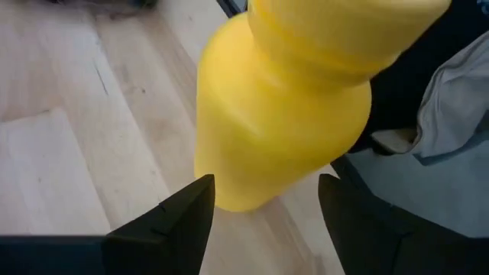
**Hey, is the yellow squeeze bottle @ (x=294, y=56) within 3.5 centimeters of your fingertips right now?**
nope

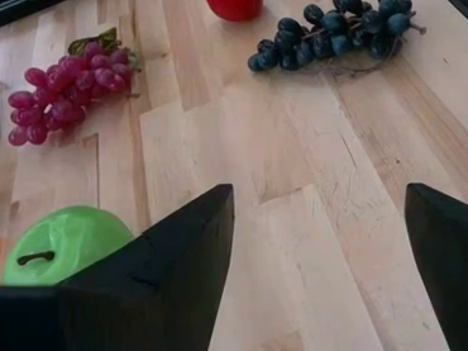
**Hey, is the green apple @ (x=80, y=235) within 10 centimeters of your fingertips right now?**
nope

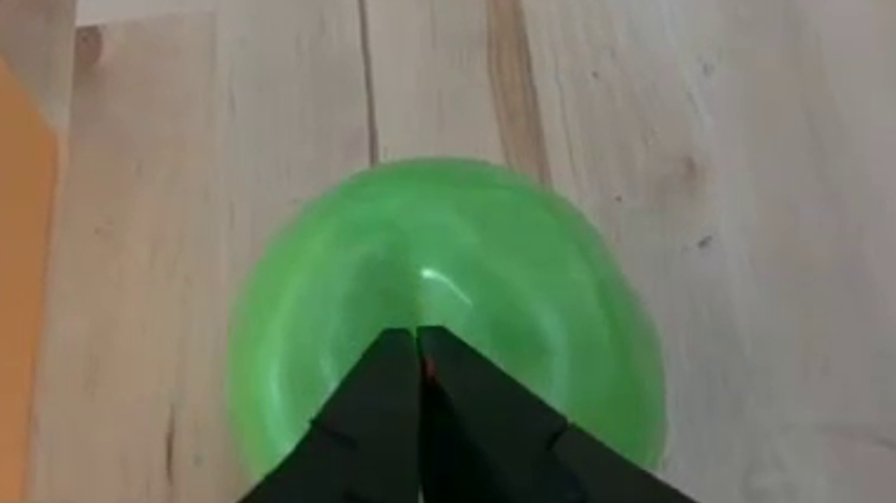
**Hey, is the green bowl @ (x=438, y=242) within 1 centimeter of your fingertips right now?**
nope

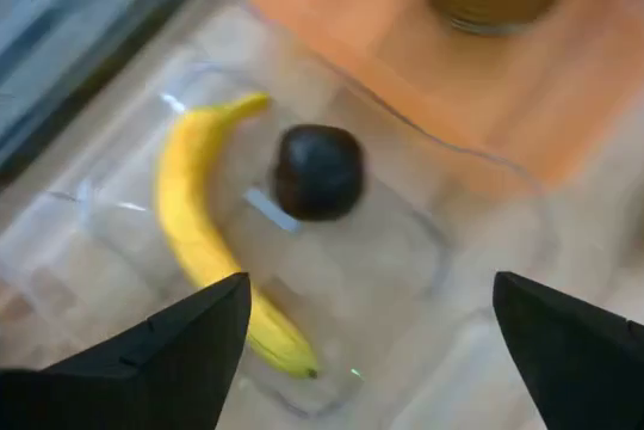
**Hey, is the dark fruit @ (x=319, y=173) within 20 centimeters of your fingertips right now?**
yep

